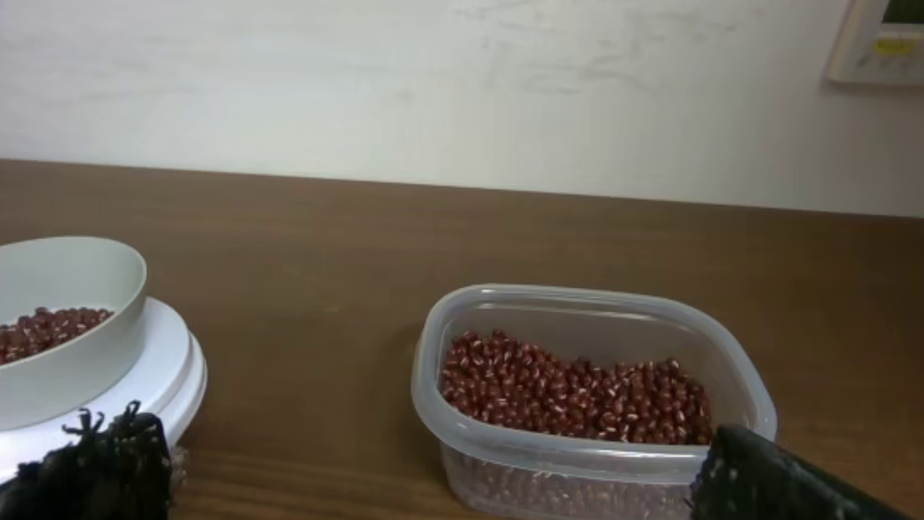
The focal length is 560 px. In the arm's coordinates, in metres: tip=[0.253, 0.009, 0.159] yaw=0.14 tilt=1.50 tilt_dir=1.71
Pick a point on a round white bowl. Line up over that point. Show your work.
Round white bowl: at (62, 271)
Going straight down, the gripper lands: below the image
Error right in the image ≈ -0.224 m
Error up in the image ≈ 0.208 m
Image right, in the arm's axes = (cos(yaw), sin(yaw)) = (cos(0.14), sin(0.14)) = (0.990, 0.140)
Image up, in the arm's axes = (-sin(yaw), cos(yaw)) = (-0.140, 0.990)
Move = error right × image right + error up × image up = -0.224 × (0.990, 0.140) + 0.208 × (-0.140, 0.990) = (-0.251, 0.175) m
Goal = tip + move = (0.253, 0.009) + (-0.251, 0.175) = (0.002, 0.184) m
Distance to move = √((-0.251)² + 0.175²) = 0.306 m
Lined up to begin with (within 0.02 m)? 0.306 ≥ 0.02, so no
